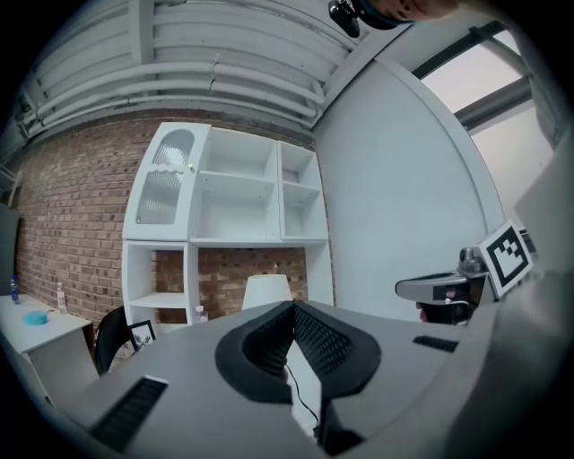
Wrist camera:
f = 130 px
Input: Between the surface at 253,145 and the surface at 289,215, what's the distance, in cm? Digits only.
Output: 52.6
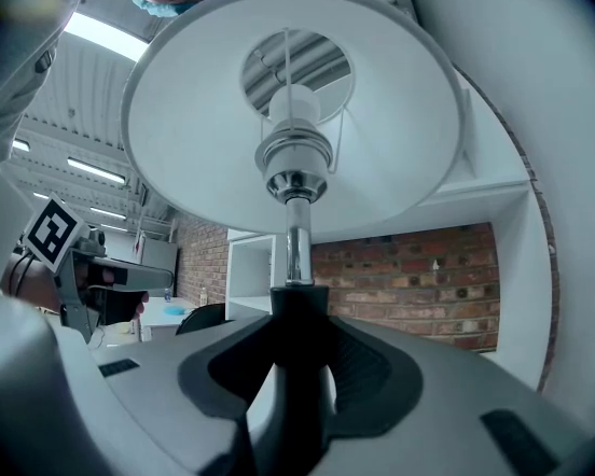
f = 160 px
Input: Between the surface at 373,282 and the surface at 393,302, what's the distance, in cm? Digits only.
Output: 10.8
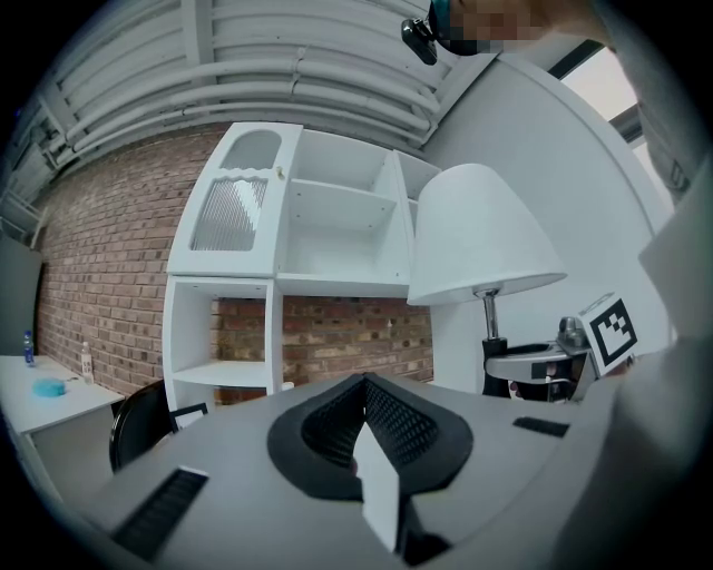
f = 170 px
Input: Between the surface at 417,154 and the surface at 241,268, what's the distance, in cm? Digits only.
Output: 164.0
